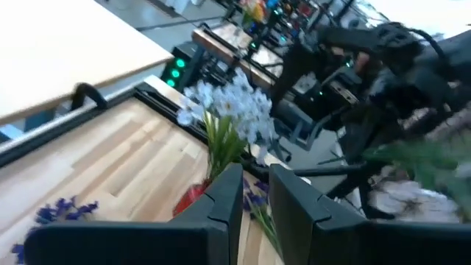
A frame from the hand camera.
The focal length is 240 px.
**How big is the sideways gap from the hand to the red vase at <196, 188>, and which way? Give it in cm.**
Left by 9.6 centimetres

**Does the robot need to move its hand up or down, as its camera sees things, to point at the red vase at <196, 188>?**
Down

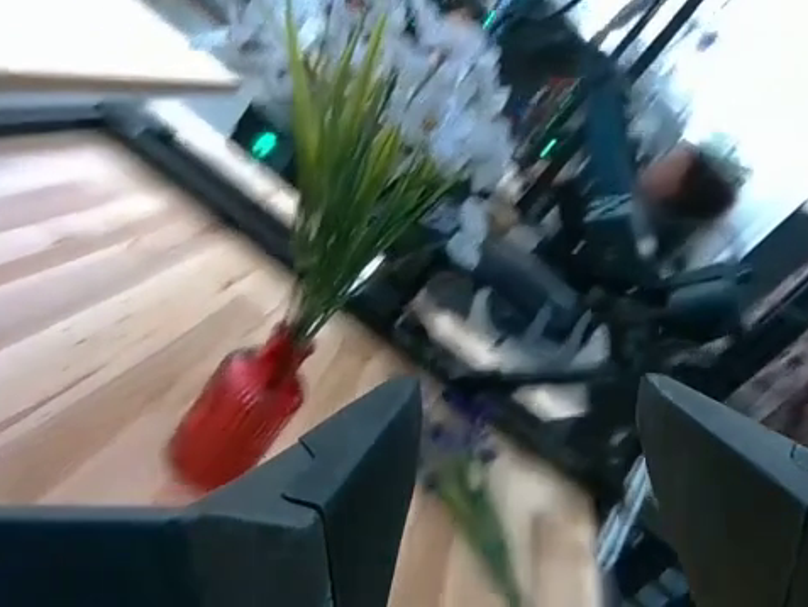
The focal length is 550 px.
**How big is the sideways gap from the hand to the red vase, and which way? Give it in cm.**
Left by 15.9 centimetres

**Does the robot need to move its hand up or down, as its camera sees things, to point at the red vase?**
Down

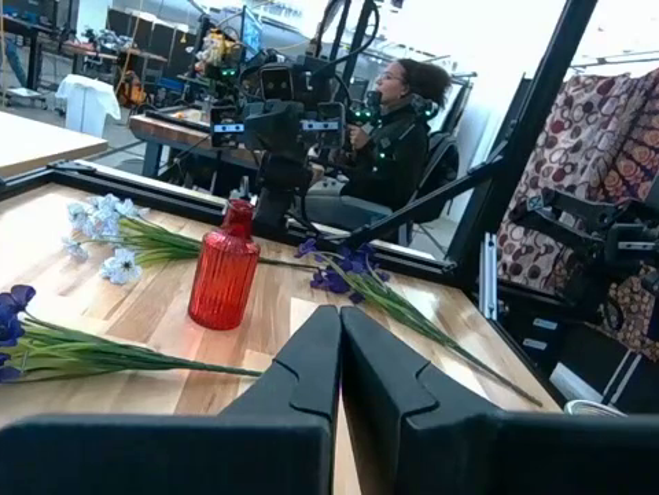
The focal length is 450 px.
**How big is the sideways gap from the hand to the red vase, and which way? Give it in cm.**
Left by 8.0 centimetres

